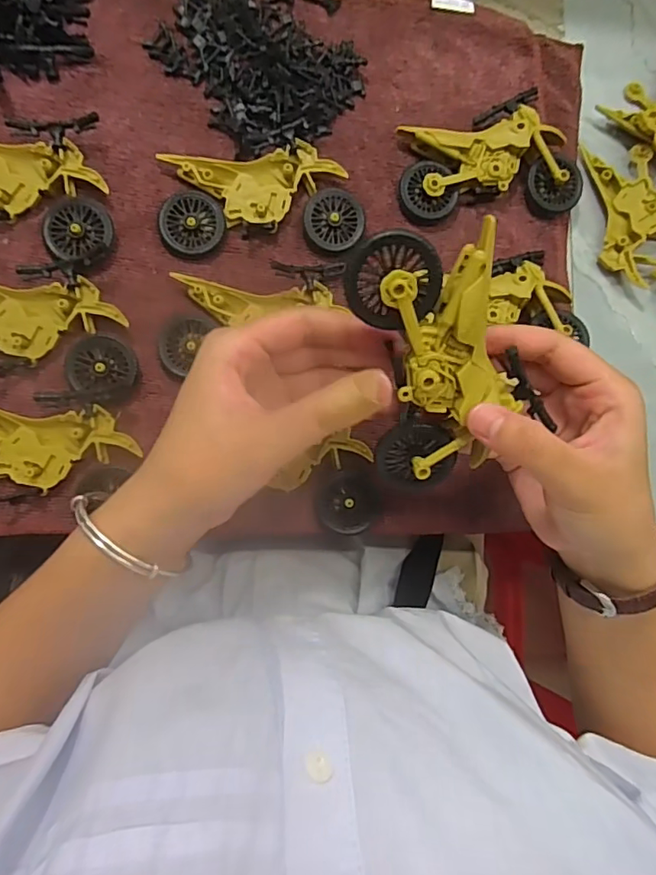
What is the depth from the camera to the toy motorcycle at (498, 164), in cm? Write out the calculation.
Edge pixels: (398, 184), (582, 184)
True span across the line of sight ≈ 11.6 cm
Span in pixels = 582 − 398 = 184 px
Focal length ≈ 520 px
Depth = focal length × true span / span in pixels = 520 × 11.6 / 184 = 32.8 cm
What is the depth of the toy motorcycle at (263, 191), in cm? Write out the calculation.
Edge pixels: (155, 156), (348, 177)
True span across the line of sight ≈ 11.6 cm
Span in pixels = √((348 − 155)² + (177 − 156)²) = 194 px
Depth = focal length × true span / span in pixels = 520 × 11.6 / 194 = 31.1 cm
